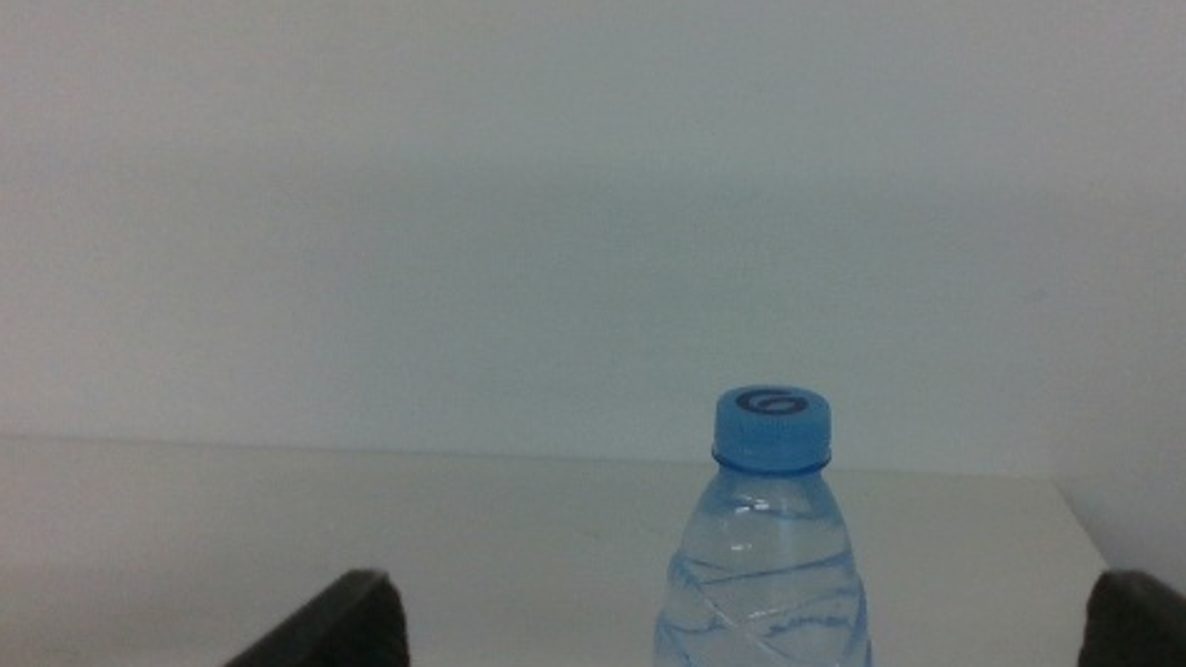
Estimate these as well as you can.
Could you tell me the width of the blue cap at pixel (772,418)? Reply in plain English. That'd be about 31 mm.
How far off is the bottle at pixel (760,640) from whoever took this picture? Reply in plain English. It's roughly 299 mm from the lens.
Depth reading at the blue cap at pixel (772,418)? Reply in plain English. 299 mm, roughly.
